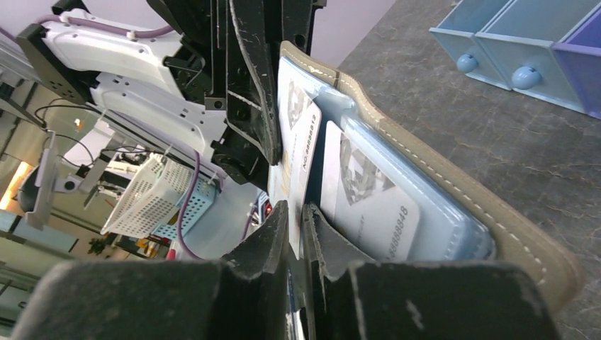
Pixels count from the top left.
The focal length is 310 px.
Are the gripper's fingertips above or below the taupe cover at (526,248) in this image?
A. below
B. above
B. above

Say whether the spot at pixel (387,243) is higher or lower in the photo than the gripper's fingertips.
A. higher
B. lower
B. lower

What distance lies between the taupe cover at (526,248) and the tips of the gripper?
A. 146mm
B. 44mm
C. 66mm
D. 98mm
D. 98mm

